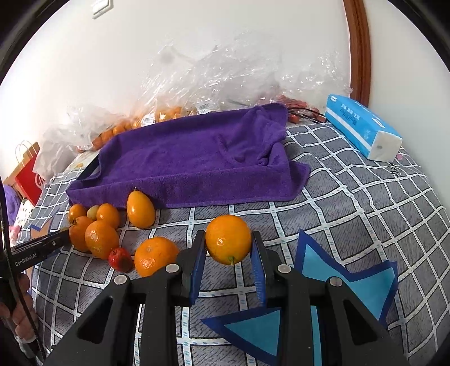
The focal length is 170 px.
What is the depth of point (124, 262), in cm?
13.1
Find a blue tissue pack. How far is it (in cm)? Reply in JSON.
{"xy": [372, 136], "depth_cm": 17.9}
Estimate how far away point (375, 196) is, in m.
0.149
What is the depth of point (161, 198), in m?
0.182
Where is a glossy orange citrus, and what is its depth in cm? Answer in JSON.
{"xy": [228, 235], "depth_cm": 9.8}
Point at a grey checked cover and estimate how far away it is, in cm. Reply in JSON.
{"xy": [346, 219], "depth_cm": 13.7}
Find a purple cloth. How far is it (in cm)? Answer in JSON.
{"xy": [221, 158], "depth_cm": 24.4}
